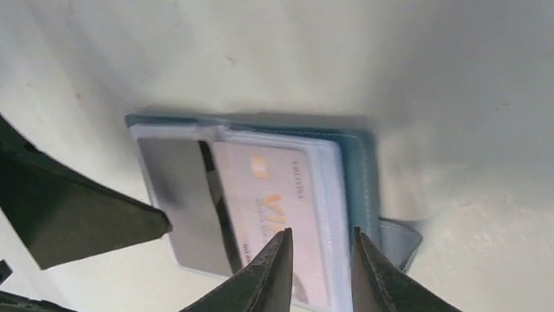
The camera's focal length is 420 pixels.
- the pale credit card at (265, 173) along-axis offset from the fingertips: 4.8 centimetres
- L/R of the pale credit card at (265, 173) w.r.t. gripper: Left
